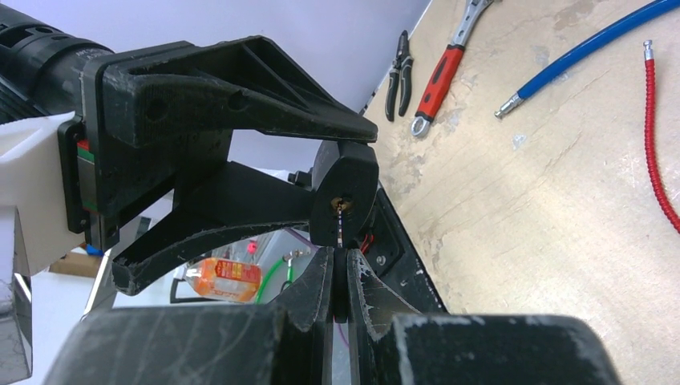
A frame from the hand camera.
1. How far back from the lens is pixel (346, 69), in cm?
68.9
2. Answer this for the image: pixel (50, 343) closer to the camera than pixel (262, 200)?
No.
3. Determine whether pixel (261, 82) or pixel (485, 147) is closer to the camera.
pixel (261, 82)
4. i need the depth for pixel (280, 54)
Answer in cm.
18.0
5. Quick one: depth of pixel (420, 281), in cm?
42.5
